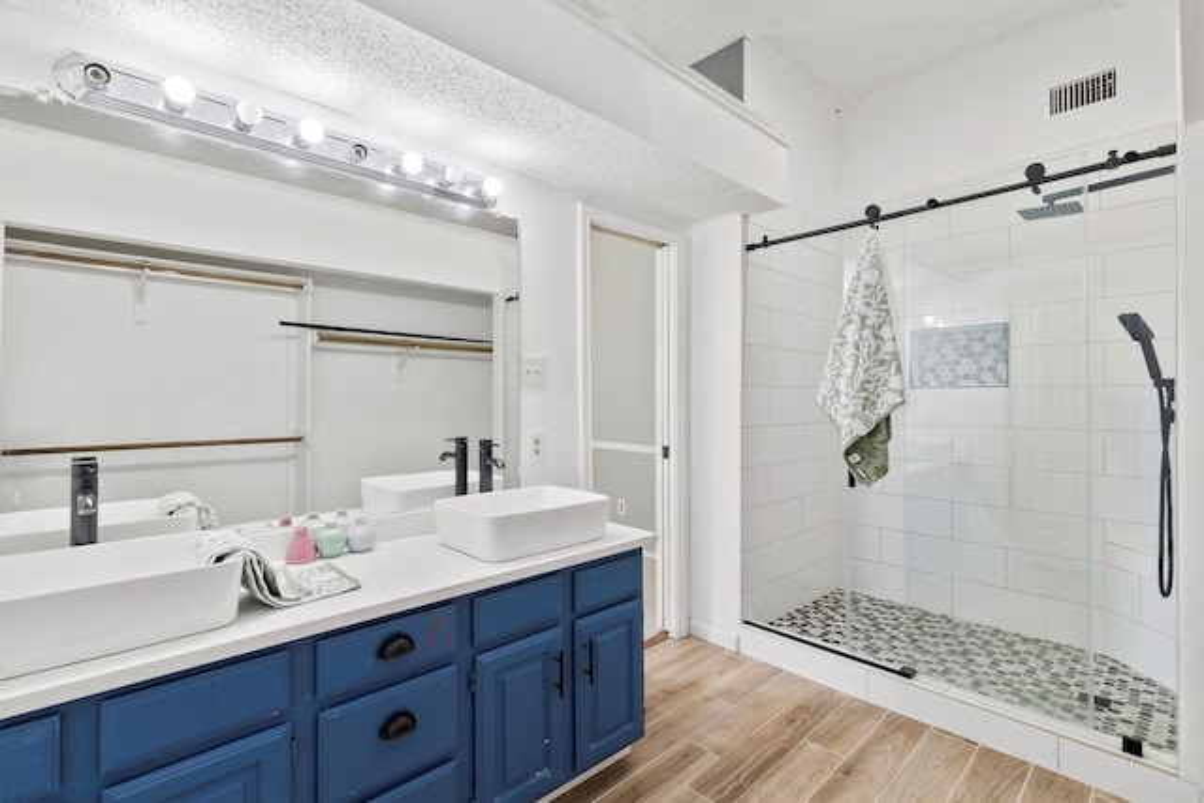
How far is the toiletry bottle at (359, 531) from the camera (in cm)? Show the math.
Endpoints: (361, 514), (361, 553)
Actual span ≈ 12.2 cm
Span in the image = 553 − 514 = 39 px
Focal length ≈ 580 px
Depth = focal length × actual span ÷ span in the image = 580 × 12.2 ÷ 39 = 181.4 cm
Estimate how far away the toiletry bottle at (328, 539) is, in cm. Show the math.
Endpoints: (330, 520), (330, 558)
Actual span ≈ 11.6 cm
Span in the image = 558 − 520 = 38 px
Depth = focal length × actual span ÷ span in the image = 580 × 11.6 ÷ 38 = 177.1 cm
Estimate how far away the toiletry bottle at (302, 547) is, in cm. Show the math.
Endpoints: (300, 525), (300, 564)
Actual span ≈ 11.5 cm
Span in the image = 564 − 525 = 39 px
Depth = focal length × actual span ÷ span in the image = 580 × 11.5 ÷ 39 = 171.0 cm
